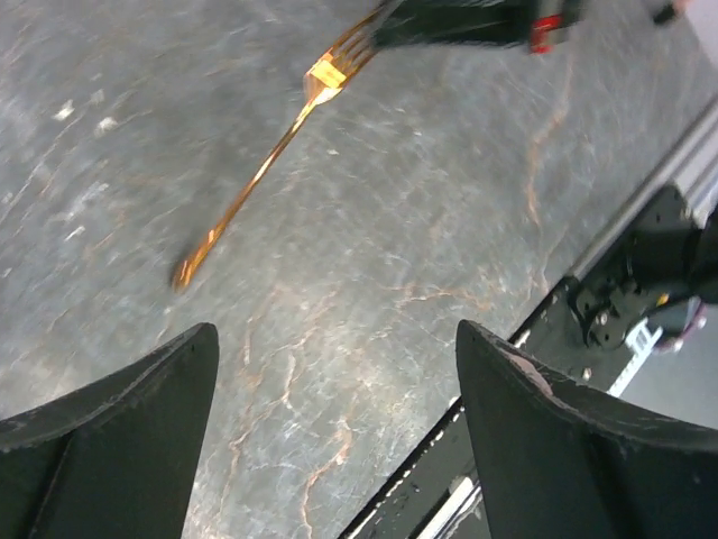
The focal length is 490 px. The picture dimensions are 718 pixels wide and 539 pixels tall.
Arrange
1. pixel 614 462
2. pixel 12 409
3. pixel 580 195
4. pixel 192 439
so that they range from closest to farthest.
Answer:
1. pixel 614 462
2. pixel 192 439
3. pixel 12 409
4. pixel 580 195

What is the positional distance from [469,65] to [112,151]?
30.4 centimetres

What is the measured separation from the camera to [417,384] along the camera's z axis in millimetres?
398

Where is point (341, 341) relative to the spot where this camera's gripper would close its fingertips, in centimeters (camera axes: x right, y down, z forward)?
(-0.6, 3.6, 22.3)

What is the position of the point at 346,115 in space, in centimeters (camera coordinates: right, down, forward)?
(-1.0, -12.1, 38.1)

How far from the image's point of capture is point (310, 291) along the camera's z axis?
0.363m

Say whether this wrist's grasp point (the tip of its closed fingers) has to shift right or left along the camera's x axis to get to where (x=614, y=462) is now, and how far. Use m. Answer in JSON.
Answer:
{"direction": "right", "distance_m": 0.041}

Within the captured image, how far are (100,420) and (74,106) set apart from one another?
29.4 cm

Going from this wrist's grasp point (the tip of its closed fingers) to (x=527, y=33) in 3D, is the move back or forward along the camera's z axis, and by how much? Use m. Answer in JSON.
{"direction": "forward", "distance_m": 0.086}

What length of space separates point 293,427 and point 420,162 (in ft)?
0.766

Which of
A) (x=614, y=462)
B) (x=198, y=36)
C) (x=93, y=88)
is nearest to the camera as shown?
(x=614, y=462)

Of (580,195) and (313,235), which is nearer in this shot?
(313,235)

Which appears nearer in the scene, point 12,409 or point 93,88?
point 12,409

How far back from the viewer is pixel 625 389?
498 mm

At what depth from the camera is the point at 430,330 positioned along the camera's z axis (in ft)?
1.329

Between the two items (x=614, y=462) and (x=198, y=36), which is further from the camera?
(x=198, y=36)

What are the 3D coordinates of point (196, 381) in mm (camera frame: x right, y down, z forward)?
(-42, 29, 125)

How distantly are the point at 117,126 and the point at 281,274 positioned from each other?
147 millimetres

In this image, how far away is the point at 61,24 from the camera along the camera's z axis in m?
0.299

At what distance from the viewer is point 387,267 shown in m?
0.390

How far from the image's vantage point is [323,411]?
364 mm

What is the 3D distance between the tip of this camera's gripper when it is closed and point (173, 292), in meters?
0.209

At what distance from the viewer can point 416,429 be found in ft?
1.299

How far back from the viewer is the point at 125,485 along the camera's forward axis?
0.273 ft

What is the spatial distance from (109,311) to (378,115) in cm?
24.8

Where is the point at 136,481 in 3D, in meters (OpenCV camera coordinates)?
(-0.041, 0.039, 0.087)

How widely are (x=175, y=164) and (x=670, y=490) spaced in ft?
1.080
